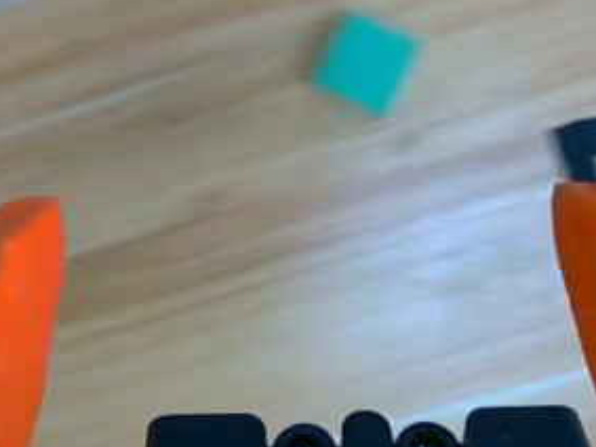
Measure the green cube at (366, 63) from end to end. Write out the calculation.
Actual span ~ 4.1 cm
Edge pixels: (349, 102), (384, 25)
Span in pixels = sqrt((384 - 349)**2 + (102 - 25)**2) = 85 px
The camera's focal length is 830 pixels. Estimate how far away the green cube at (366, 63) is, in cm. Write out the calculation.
Distance = focal length * actual span / span in pixels = 830 * 4.1 / 85 = 40.0 cm
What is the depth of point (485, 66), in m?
0.437
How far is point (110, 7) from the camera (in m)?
0.445
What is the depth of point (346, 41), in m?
0.400
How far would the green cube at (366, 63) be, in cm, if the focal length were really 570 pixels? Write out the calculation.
Distance = focal length * actual span / span in pixels = 570 * 4.1 / 85 = 27.5 cm
